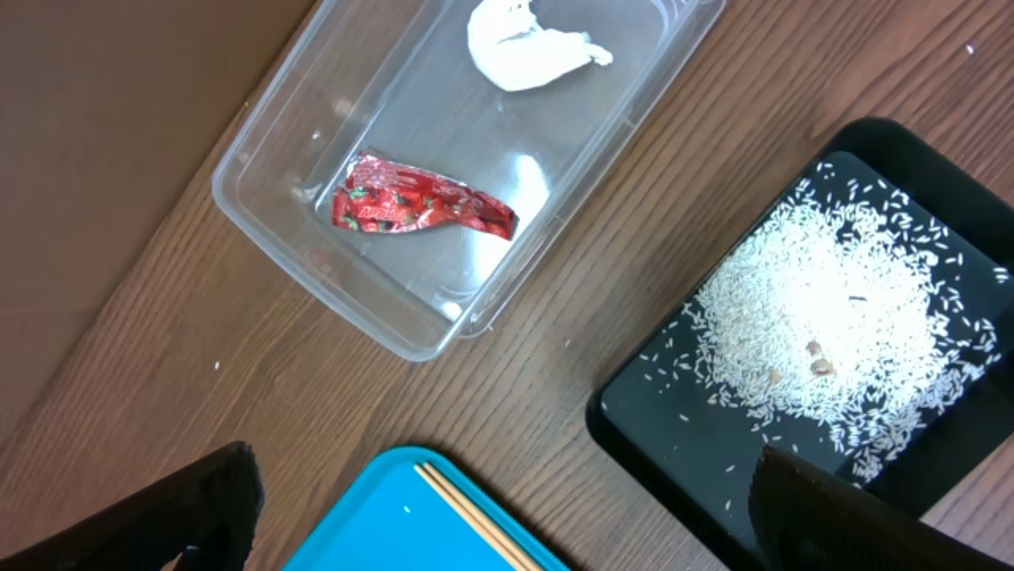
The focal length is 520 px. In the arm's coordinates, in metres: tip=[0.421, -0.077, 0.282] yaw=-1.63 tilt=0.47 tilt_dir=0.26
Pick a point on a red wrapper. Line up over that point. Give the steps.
Red wrapper: pixel (396, 199)
Where the gripper would land: (567, 337)
Gap right in the picture ≈ -0.123 m
Gap up in the picture ≈ 0.101 m
Picture right, in the arm's axes = (cos(yaw), sin(yaw)) = (cos(-1.63), sin(-1.63)) = (-0.059, -0.998)
Picture up, in the arm's axes = (-sin(yaw), cos(yaw)) = (0.998, -0.059)
Move = gap right * picture right + gap up * picture up = -0.123 * (-0.059, -0.998) + 0.101 * (0.998, -0.059) = (0.108, 0.117) m
New position = tip + move = (0.421, -0.077) + (0.108, 0.117) = (0.529, 0.040) m
Length of the move = sqrt(0.108^2 + 0.117^2) = 0.159 m
Lined up before moving (within 0.02 m)? 0.159 >= 0.02, so no
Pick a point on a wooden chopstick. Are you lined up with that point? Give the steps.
Wooden chopstick: pixel (487, 530)
Where the gripper would land: (567, 337)
Gap right in the picture ≈ -0.059 m
Gap up in the picture ≈ -0.145 m
Picture right, in the arm's axes = (cos(yaw), sin(yaw)) = (cos(-1.63), sin(-1.63)) = (-0.059, -0.998)
Picture up, in the arm's axes = (-sin(yaw), cos(yaw)) = (0.998, -0.059)
Move = gap right * picture right + gap up * picture up = -0.059 * (-0.059, -0.998) + (-0.145) * (0.998, -0.059) = (-0.141, 0.067) m
New position = tip + move = (0.421, -0.077) + (-0.141, 0.067) = (0.280, -0.010) m
Length of the move = sqrt((-0.141)^2 + 0.067^2) = 0.156 m
Lined up (within 0.02 m)? 0.156 >= 0.02, so no
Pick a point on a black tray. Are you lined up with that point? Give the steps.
Black tray: pixel (639, 427)
Where the gripper would land: (567, 337)
Gap right in the picture ≈ 0.052 m
Gap up in the picture ≈ -0.063 m
Picture right, in the arm's axes = (cos(yaw), sin(yaw)) = (cos(-1.63), sin(-1.63)) = (-0.059, -0.998)
Picture up, in the arm's axes = (-sin(yaw), cos(yaw)) = (0.998, -0.059)
Move = gap right * picture right + gap up * picture up = 0.052 * (-0.059, -0.998) + (-0.063) * (0.998, -0.059) = (-0.066, -0.048) m
New position = tip + move = (0.421, -0.077) + (-0.066, -0.048) = (0.355, -0.125) m
Length of the move = sqrt((-0.066)^2 + (-0.048)^2) = 0.082 m
Lined up (within 0.02 m)? 0.082 >= 0.02, so no
